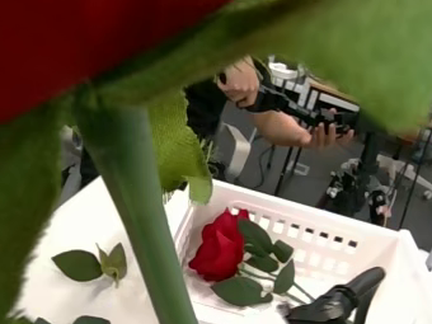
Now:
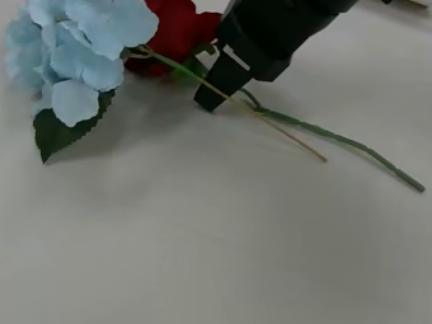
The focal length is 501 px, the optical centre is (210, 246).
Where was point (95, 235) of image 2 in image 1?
out of view
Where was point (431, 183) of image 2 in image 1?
out of view
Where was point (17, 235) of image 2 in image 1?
out of view
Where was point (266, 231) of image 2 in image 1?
out of view
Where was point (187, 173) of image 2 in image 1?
out of view
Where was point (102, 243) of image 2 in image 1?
out of view
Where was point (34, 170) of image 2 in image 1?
out of view
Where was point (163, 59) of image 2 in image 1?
out of view
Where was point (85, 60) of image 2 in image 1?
out of view
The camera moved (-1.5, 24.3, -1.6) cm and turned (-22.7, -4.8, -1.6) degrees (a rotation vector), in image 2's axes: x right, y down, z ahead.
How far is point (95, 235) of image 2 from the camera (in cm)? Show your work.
Match in image 1: out of view, so can't triangulate
Depth ≈ 35.6 cm
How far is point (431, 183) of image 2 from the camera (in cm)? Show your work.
Match in image 1: out of view, so can't triangulate
Depth ≈ 46.3 cm
